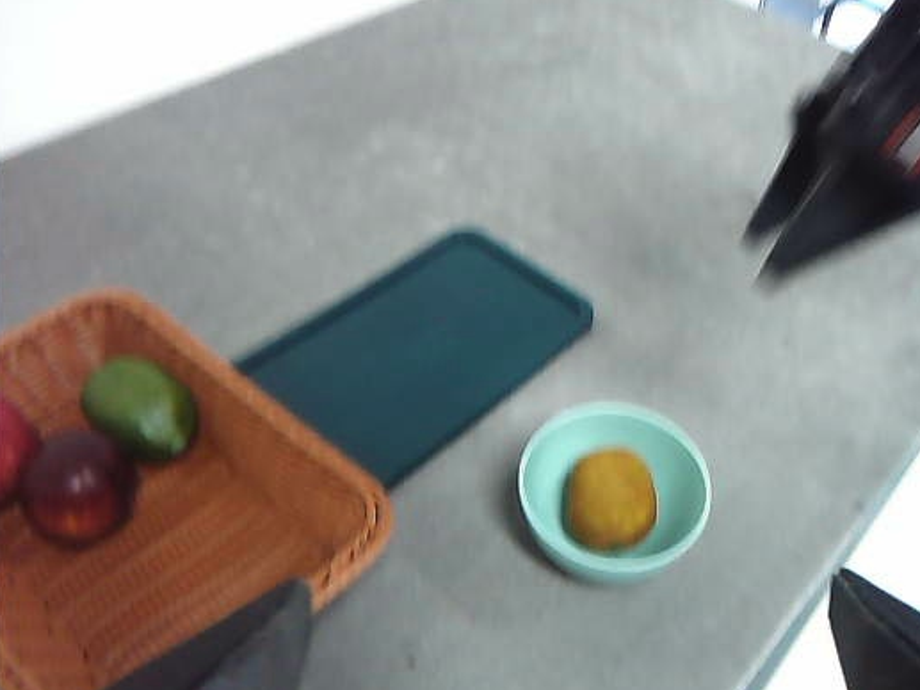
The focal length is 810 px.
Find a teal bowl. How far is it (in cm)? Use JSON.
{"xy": [593, 427], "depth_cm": 54.3}
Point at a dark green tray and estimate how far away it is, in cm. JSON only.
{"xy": [401, 365], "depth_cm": 61.6}
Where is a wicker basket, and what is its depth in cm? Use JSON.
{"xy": [262, 507], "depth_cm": 51.9}
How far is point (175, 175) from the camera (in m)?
0.742
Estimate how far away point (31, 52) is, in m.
0.714
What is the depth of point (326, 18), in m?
0.936
